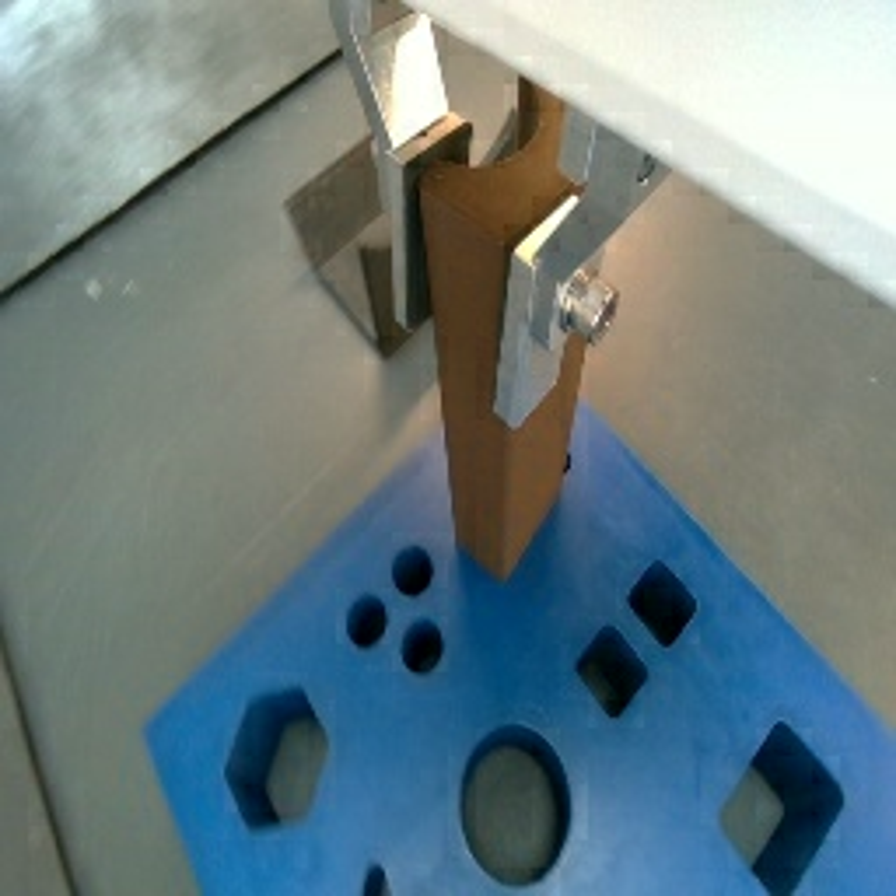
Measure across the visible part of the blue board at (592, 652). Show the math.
True span ≈ 25.3 cm
Opposite edges: (218, 652), (813, 652)
Apparent span = 813 - 218 = 595 px
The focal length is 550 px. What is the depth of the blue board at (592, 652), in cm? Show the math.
Depth = focal length × true span / apparent span = 550 × 25.3 / 595 = 23.4 cm
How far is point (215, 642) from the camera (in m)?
0.296
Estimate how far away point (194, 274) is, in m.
0.403
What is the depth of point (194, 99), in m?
0.443
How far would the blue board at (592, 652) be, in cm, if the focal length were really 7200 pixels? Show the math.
Depth = focal length × true span / apparent span = 7200 × 25.3 / 595 = 306.2 cm
